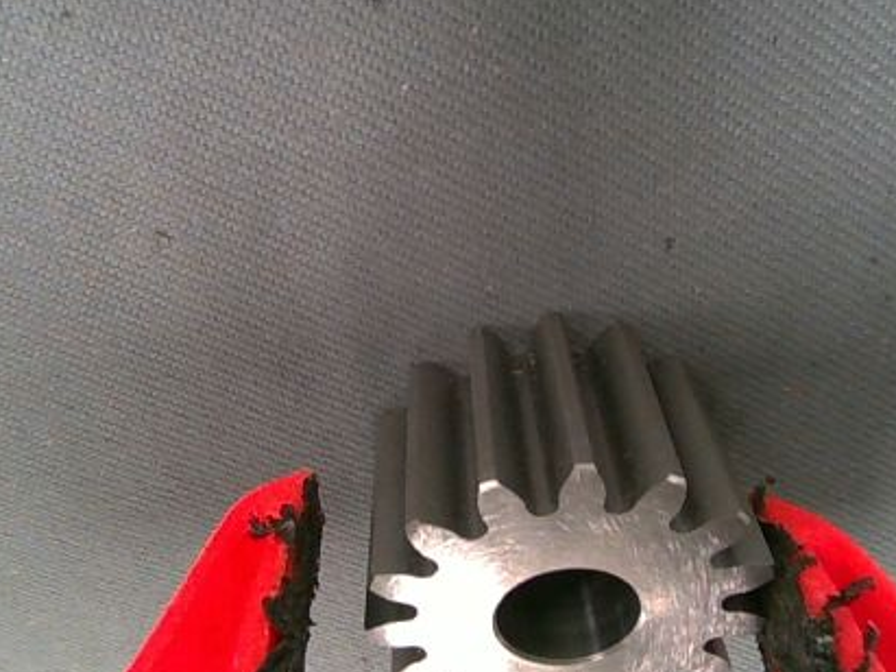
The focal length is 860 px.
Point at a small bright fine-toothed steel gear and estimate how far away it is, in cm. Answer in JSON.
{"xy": [565, 542], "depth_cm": 7.9}
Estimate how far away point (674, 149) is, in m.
0.089
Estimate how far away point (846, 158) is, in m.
0.091
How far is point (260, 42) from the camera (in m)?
0.082
